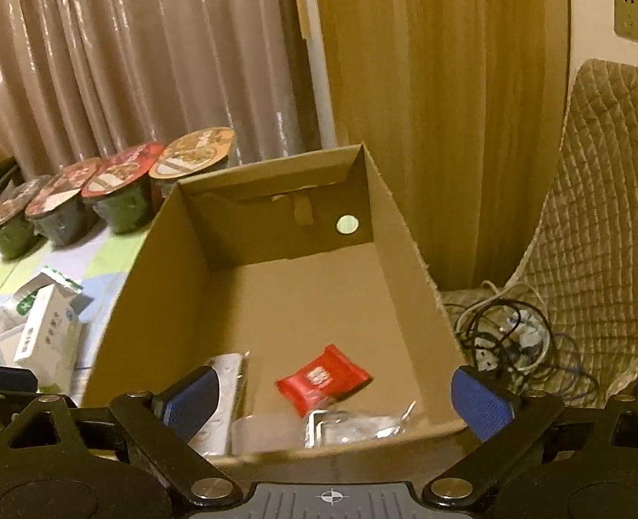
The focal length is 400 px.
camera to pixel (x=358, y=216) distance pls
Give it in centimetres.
roughly 47.2 centimetres

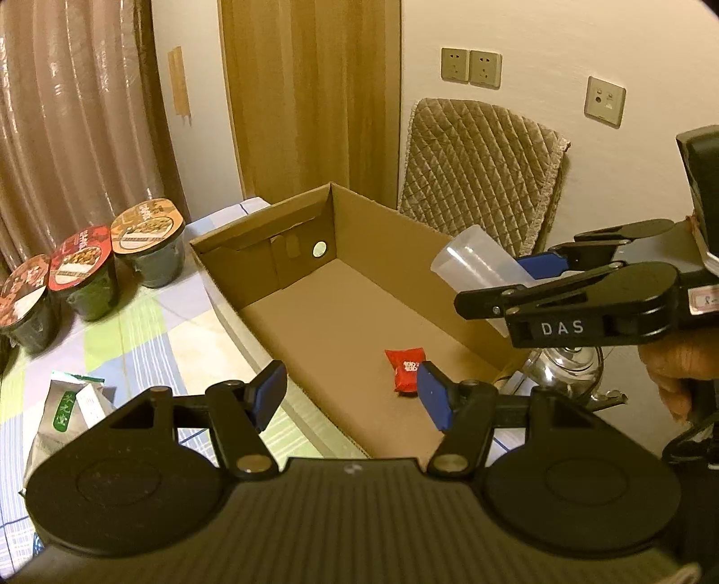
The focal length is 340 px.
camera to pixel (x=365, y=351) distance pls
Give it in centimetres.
roughly 38.0 centimetres

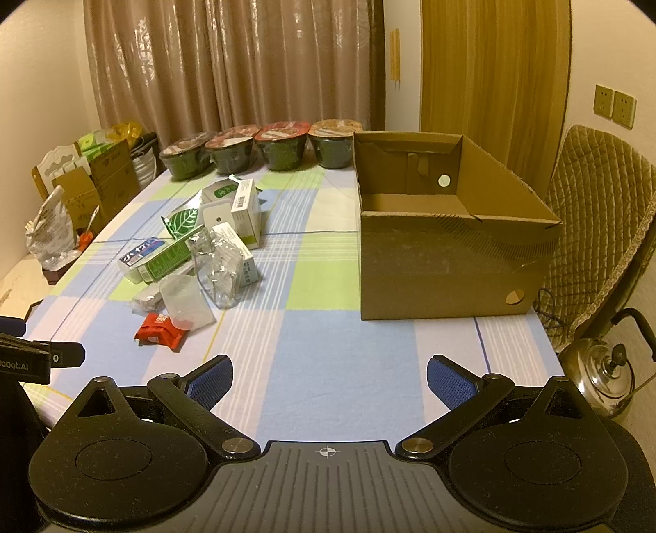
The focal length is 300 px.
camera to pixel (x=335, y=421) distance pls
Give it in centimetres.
roughly 24.9 centimetres

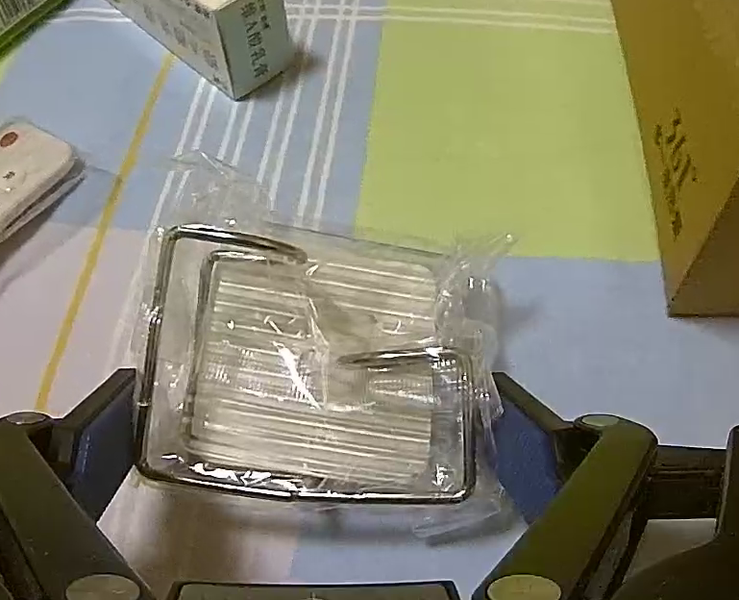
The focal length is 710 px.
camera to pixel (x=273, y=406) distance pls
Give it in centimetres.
roughly 12.6 centimetres

